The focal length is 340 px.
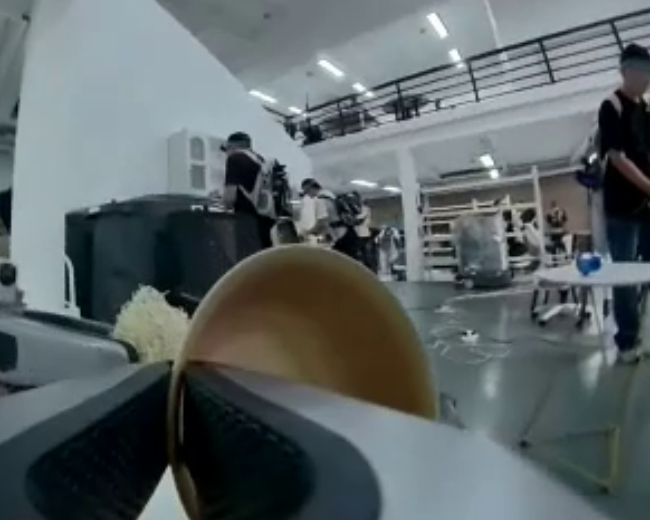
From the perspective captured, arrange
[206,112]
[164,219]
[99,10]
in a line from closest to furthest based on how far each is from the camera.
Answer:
[164,219], [99,10], [206,112]

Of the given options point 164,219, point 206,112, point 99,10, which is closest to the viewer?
point 164,219

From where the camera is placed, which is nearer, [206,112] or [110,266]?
[110,266]

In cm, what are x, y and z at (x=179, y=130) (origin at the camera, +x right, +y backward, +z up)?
(-133.4, -286.5, 124.8)

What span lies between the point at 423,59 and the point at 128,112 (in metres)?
8.199

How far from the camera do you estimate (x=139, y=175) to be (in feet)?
8.144

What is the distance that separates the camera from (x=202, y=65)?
316.6 cm

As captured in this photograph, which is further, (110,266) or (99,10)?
(99,10)

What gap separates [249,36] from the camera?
680.9 cm

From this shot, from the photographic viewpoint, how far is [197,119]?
3.093 metres

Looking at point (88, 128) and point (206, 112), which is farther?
point (206, 112)

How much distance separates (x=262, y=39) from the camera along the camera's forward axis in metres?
6.732

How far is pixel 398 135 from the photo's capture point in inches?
239.03

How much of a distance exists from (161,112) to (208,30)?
16.673 ft

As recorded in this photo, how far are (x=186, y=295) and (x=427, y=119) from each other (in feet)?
18.691

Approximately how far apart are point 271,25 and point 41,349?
8228mm

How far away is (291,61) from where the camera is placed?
22.850 ft

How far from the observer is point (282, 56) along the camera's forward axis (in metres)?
6.892

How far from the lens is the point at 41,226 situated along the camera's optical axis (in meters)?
1.285

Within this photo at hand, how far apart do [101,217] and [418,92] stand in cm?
661.5

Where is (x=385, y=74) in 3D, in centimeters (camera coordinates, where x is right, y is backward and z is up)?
(190.4, -869.0, 482.2)

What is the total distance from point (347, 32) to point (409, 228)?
13.606ft

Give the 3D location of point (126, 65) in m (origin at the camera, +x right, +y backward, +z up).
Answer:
(-1.619, -2.246, 1.700)
